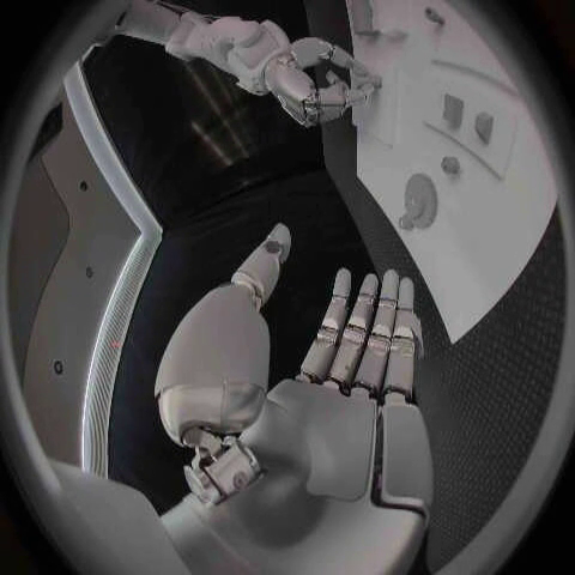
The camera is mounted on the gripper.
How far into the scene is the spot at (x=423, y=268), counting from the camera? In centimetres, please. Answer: Depth: 18.9 cm.
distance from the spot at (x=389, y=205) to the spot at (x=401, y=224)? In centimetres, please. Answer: Looks like 5.8 cm.
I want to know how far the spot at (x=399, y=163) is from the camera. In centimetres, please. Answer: 17.5 cm or so.
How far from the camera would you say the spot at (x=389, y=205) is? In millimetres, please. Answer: Around 234 mm.
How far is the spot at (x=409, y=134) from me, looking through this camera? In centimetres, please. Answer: 13.6 cm or so.
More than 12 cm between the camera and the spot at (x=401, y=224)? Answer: yes
